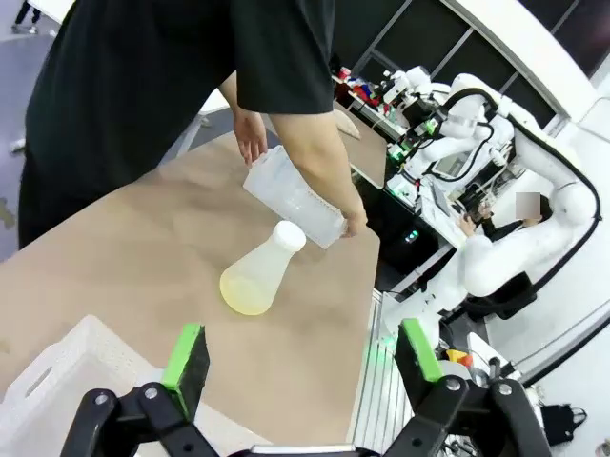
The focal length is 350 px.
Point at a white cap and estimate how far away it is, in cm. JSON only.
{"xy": [289, 235], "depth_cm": 51.7}
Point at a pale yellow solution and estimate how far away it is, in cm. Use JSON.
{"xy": [244, 294], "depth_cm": 56.5}
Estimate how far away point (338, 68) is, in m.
4.23
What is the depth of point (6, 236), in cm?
122.1
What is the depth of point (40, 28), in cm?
239.0
